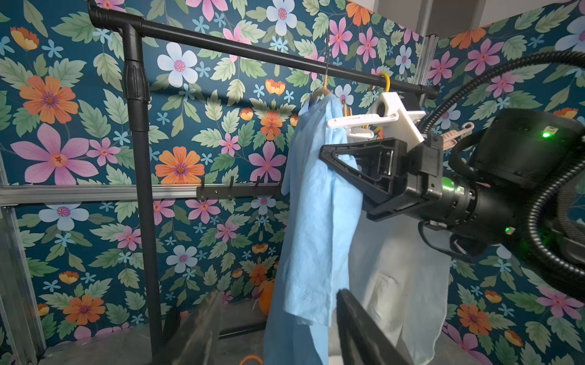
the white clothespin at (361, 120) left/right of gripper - Right.
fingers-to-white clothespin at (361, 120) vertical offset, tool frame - 42 mm up.
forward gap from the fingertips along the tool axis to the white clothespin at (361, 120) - 183 mm.
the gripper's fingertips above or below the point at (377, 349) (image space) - Above.
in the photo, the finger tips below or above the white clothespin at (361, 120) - Below.
